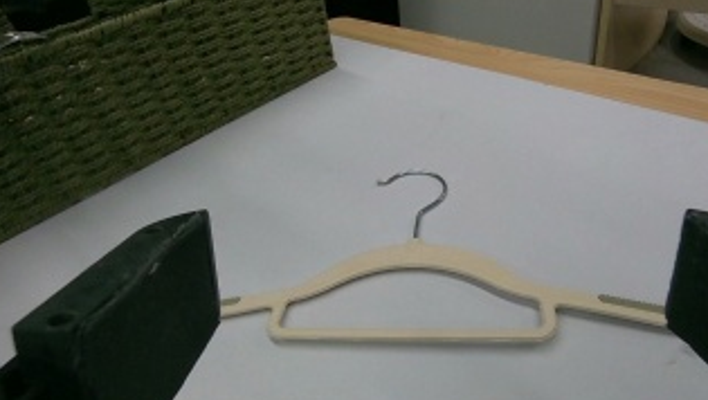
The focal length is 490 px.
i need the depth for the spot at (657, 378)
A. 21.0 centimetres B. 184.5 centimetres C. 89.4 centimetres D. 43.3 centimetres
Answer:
A. 21.0 centimetres
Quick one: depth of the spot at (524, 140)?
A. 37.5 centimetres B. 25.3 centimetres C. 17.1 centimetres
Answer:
A. 37.5 centimetres
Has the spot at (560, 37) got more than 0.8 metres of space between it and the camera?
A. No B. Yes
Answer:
B. Yes
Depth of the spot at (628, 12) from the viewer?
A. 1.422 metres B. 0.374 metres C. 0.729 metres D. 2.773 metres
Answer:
A. 1.422 metres
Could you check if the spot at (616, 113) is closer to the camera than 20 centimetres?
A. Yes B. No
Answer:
B. No
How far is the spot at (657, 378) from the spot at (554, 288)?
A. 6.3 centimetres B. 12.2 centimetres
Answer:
A. 6.3 centimetres
